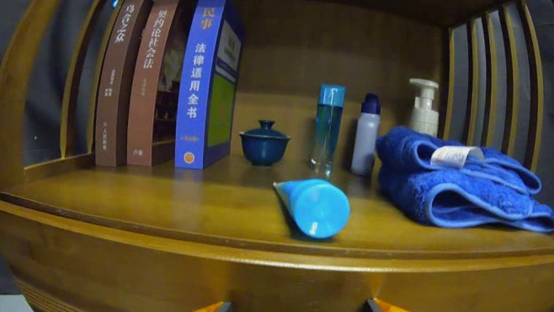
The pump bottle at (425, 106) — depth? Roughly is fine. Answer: around 37 centimetres
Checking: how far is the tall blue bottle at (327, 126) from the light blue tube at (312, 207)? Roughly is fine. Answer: around 26 centimetres
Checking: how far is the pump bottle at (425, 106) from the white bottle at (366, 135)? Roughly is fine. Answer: around 11 centimetres
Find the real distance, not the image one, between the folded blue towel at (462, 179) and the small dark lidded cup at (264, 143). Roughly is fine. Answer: around 24 centimetres
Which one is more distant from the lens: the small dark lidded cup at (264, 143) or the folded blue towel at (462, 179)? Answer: the small dark lidded cup
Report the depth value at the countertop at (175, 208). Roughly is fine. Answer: around 18 centimetres
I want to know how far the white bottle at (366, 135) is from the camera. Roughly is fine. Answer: around 38 centimetres
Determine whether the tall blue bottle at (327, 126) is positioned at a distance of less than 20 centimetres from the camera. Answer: nope
